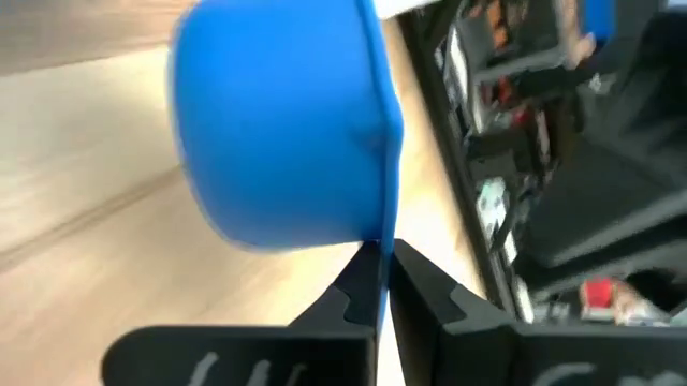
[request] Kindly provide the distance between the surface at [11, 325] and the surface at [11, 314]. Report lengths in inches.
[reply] Approx. 0.1 in
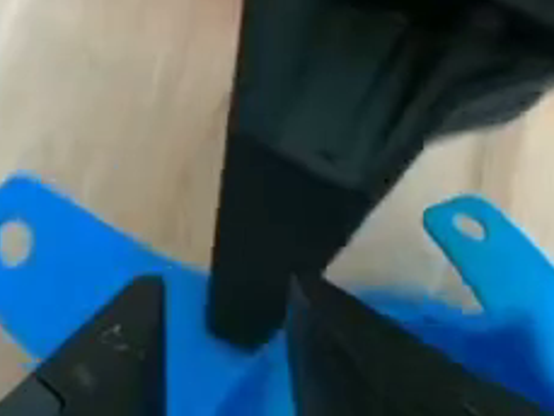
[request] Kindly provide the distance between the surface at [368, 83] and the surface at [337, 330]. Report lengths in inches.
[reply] Approx. 2.4 in
